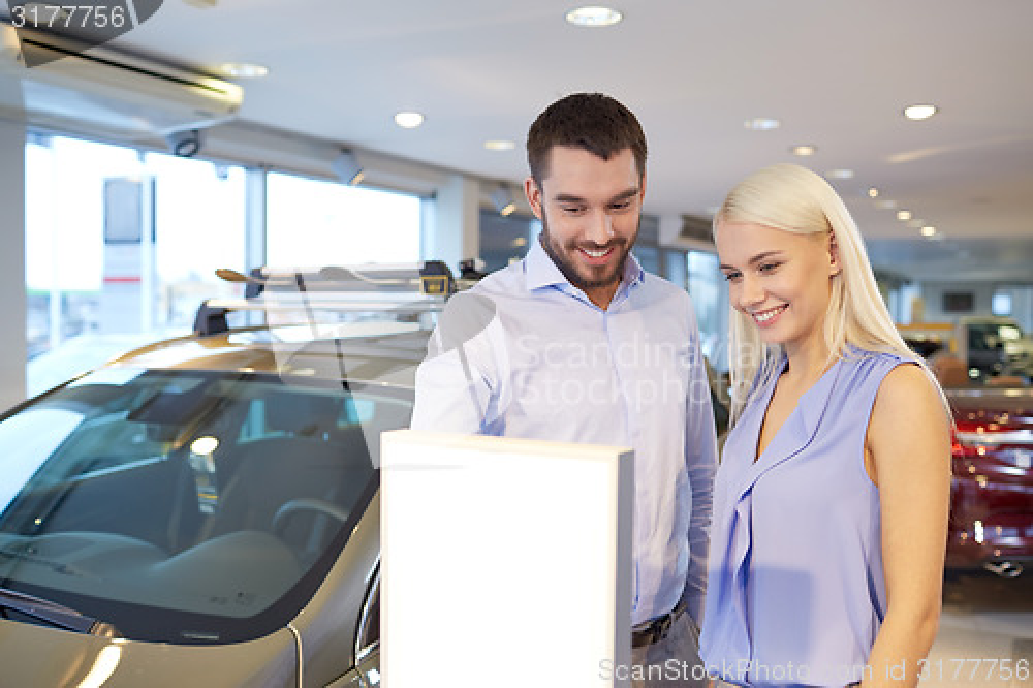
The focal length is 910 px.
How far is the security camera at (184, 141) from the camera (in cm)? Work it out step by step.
Edge pixels: (166, 142), (202, 142)
Real size ≈ 20.5 cm
Size in the image = 202 - 166 = 36 px
Depth = focal length · real size / size in the image = 910 · 20.5 / 36 = 518.2 cm
